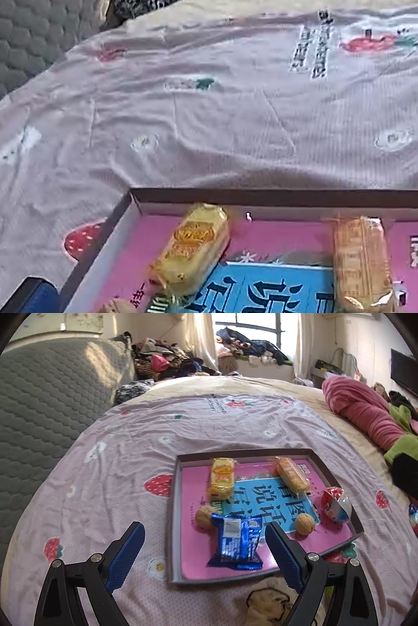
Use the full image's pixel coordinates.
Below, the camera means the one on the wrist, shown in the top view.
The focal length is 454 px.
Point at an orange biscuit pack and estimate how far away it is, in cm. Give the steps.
Pixel: (360, 265)
Edges: (333, 271), (390, 267)
Apparent size = √((390 - 333)² + (271 - 267)²) = 57 px
Physical size ≈ 3.8 cm
Depth = focal length · physical size / apparent size = 454 · 3.8 / 57 = 30.3 cm
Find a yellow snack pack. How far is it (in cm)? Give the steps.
Pixel: (190, 246)
Edges: (170, 237), (214, 268)
Apparent size = √((214 - 170)² + (268 - 237)²) = 54 px
Physical size ≈ 4.2 cm
Depth = focal length · physical size / apparent size = 454 · 4.2 / 54 = 35.3 cm
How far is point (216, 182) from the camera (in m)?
0.430
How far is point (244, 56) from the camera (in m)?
0.675
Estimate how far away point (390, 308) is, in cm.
26.3
